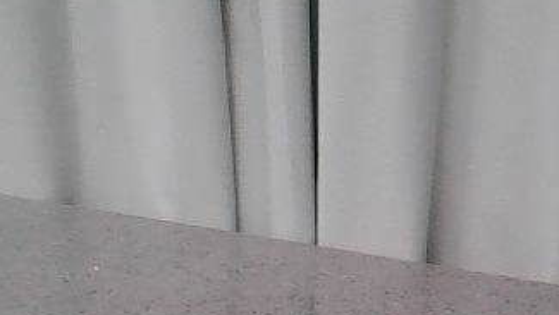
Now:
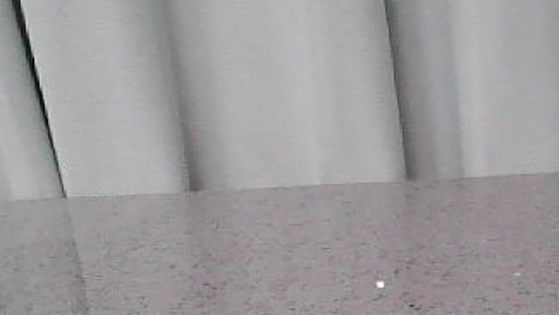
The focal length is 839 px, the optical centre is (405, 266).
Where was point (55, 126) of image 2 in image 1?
[323, 178]
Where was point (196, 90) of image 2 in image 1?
[453, 171]
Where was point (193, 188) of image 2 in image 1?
[430, 261]
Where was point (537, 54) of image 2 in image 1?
out of view
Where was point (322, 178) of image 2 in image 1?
[553, 277]
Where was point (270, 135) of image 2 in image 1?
[512, 226]
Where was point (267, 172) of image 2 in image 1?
[501, 259]
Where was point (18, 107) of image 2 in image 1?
[295, 158]
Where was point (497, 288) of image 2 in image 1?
out of view
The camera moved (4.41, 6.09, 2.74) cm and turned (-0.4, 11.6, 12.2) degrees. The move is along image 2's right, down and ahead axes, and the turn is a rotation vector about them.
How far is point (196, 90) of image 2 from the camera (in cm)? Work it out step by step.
Match in image 1: (453, 171)
Lens distortion: small
Corrected for the turn = (453, 171) rotated by (0.4, -11.6, -12.2) degrees = (261, 174)
Shift in y = 174 - 90 = 84 px
Pixels from centre = 174 - 266 = -92 px
Depth = (focal length * move down - pixels from centre * move ahead) / shift = (839 * 6.09 - (-92) * 2.74) / 84 = (5109.51 - (-252.08)) / 84 = 5361.59 / 84 = 63.8 cm
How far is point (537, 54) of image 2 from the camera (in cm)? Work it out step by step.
Match in image 1: out of view, so can't triangulate
Depth ≈ 60.4 cm
